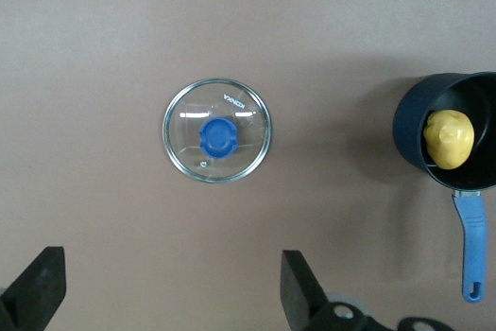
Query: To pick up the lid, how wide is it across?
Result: About 17.2 cm
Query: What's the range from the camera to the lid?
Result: About 53.3 cm
